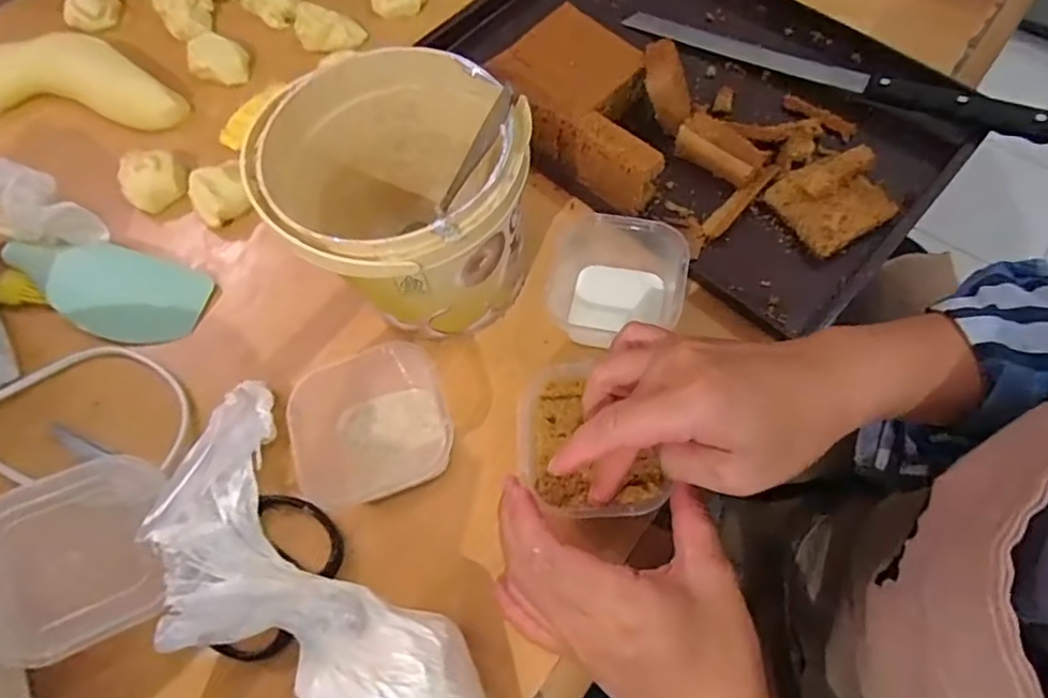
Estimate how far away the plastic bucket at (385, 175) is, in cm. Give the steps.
Edge pixels: (239, 169), (530, 169)
Real size ~ 16.3 cm
Size in the image = 530 - 239 = 291 px
Focal length ~ 620 px
Depth = focal length * real size / size in the image = 620 * 16.3 / 291 = 34.7 cm
